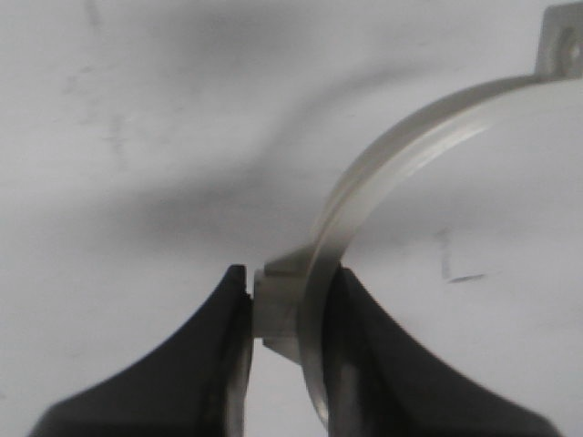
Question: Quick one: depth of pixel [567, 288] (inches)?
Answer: approximately 8.8 in

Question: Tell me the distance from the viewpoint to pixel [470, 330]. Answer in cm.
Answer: approximately 22.4 cm

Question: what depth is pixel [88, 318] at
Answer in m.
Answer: approximately 0.199 m

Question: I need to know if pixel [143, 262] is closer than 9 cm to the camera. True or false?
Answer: false

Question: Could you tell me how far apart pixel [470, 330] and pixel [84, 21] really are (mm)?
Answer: approximately 220 mm

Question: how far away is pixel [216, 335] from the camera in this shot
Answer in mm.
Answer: approximately 85 mm

